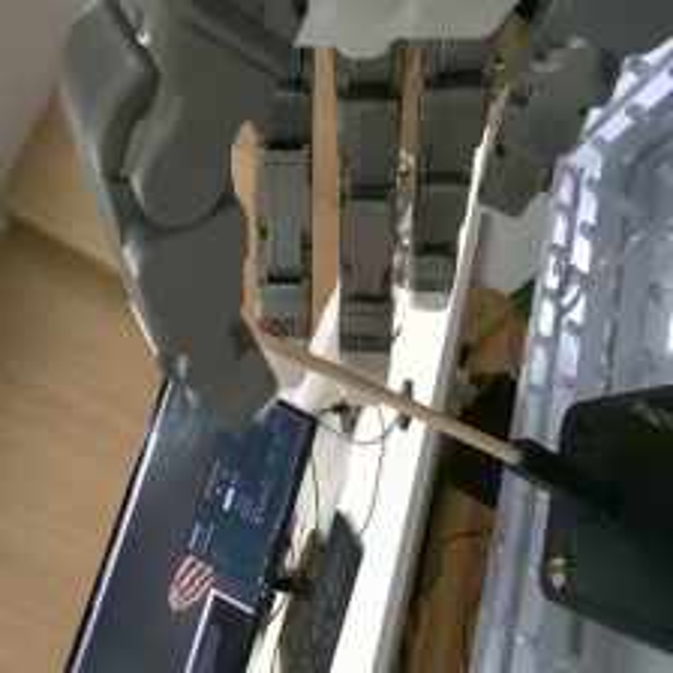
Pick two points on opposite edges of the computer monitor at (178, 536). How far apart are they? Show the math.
True size ≈ 32.8 cm
Edge pixels: (118, 516), (274, 570)
Size in pixels = √((274 − 118)² + (570 − 516)²) = 165 px
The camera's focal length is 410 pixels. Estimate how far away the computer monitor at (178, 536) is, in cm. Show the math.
Distance = focal length × true size / size in pixels = 410 × 32.8 / 165 = 81.5 cm
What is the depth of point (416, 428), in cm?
58.0
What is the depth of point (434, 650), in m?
1.60
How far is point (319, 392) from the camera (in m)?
0.95
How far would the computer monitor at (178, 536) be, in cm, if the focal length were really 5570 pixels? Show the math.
Distance = focal length × true size / size in pixels = 5570 × 32.8 / 165 = 1107.2 cm
